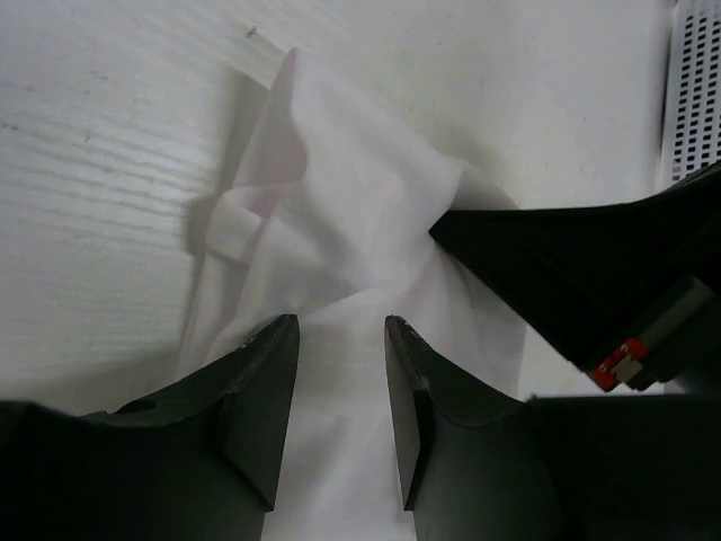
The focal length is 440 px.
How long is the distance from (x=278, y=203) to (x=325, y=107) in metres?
0.036

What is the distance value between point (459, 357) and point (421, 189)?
0.096m

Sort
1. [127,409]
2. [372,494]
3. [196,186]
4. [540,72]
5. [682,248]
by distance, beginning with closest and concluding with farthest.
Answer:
[127,409]
[196,186]
[682,248]
[372,494]
[540,72]

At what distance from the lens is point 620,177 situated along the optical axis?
1.410ft

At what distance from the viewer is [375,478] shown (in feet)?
0.637

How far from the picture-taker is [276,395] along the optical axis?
119 mm

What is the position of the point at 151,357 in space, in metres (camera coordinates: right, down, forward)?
(-0.058, 0.024, 0.127)

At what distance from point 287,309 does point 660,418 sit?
0.416 ft

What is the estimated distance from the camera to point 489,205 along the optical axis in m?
0.212

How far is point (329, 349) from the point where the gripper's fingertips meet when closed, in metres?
0.023

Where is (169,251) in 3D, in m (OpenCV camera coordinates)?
(-0.054, -0.007, 0.129)

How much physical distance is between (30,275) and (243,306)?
0.056m

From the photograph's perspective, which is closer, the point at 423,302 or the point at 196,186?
the point at 196,186

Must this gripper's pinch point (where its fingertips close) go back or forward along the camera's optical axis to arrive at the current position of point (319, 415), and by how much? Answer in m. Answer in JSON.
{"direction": "forward", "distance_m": 0.020}

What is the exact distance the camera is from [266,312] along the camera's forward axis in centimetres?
14.4

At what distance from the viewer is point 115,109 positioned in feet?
0.385

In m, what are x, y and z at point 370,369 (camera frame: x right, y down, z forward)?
(0.008, 0.039, 0.185)

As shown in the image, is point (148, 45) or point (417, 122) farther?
point (417, 122)

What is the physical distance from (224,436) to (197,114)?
101 millimetres

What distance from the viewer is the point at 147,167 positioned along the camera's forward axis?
0.405 feet

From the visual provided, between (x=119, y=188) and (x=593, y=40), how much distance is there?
0.398 m

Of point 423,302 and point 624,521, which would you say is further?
point 423,302

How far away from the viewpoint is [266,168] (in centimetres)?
14.2

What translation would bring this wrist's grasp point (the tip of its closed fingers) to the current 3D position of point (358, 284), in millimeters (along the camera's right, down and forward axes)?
(7, -14, 16)

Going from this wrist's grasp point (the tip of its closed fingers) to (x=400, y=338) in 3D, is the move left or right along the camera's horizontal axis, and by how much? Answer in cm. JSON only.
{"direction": "right", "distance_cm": 1.8}

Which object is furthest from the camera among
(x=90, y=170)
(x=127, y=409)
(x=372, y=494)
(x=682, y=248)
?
(x=372, y=494)

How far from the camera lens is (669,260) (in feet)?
0.523
